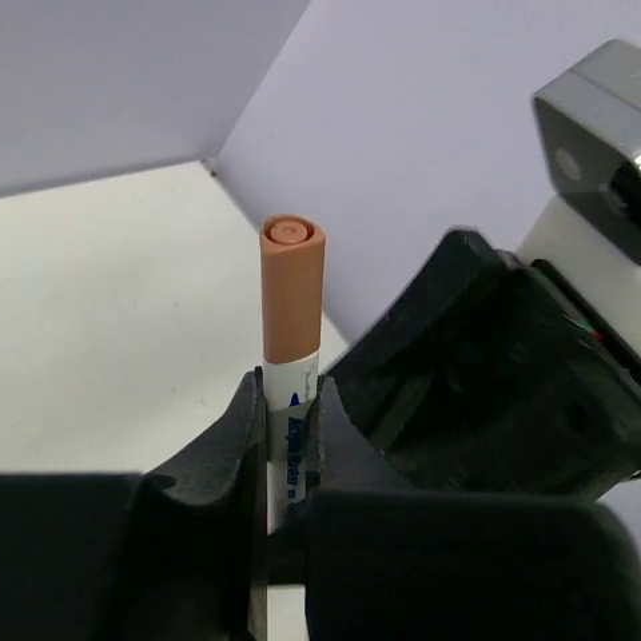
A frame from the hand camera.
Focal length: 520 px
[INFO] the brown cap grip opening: 12 mm
